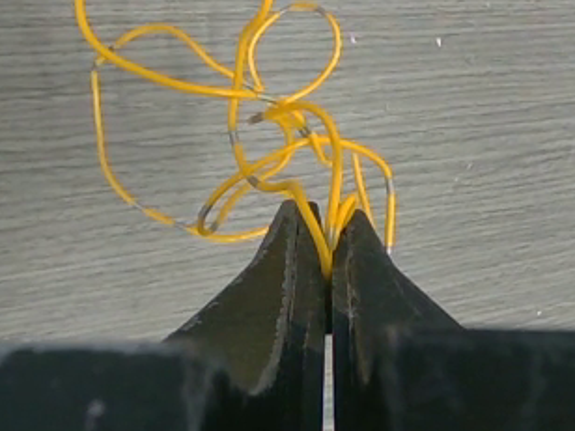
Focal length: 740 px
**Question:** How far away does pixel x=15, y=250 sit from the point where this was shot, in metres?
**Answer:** 0.232 metres from the camera.

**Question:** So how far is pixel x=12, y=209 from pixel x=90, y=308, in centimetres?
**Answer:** Somewhere around 4.1 centimetres.

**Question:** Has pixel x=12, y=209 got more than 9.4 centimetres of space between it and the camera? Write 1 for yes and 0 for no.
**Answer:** 1

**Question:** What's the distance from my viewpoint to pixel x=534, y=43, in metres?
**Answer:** I'd say 0.275 metres.

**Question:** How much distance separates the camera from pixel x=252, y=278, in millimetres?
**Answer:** Close to 106 millimetres.

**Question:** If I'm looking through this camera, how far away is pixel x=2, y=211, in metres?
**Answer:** About 0.228 metres.

